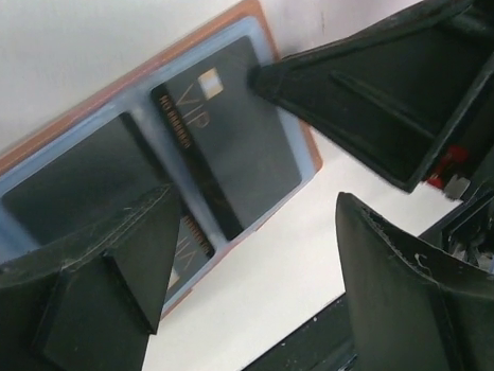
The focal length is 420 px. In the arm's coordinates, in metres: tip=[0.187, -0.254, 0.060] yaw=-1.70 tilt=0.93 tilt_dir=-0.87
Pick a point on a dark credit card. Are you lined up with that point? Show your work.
Dark credit card: pixel (229, 137)
Spot straight below the gripper: (183, 165)
Offset right in the picture ≈ 0.026 m
Offset up in the picture ≈ 0.008 m
Picture right, in the arm's axes = (cos(yaw), sin(yaw)) = (cos(-1.70), sin(-1.70)) = (-0.129, -0.992)
Picture up, in the arm's axes = (-sin(yaw), cos(yaw)) = (0.992, -0.129)
Move = offset right × picture right + offset up × picture up = 0.026 × (-0.129, -0.992) + 0.008 × (0.992, -0.129) = (0.005, -0.027) m
Goal = tip + move = (0.187, -0.254) + (0.005, -0.027) = (0.192, -0.281) m
Distance to move = √(0.005² + (-0.027)²) = 0.027 m
Lined up (within 0.02 m)? 0.027 ≥ 0.02, so no
